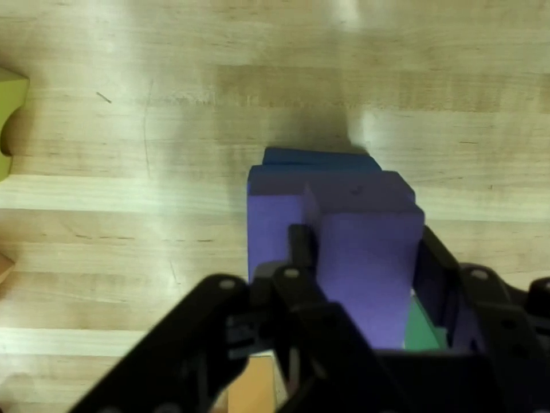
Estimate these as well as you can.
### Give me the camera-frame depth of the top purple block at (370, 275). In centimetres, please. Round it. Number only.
15

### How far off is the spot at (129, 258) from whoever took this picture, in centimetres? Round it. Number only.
32

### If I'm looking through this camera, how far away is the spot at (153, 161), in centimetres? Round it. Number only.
30

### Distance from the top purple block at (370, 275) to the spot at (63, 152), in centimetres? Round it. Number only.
24

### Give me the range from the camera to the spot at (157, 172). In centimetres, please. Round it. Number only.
30

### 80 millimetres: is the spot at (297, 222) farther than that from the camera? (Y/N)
Y

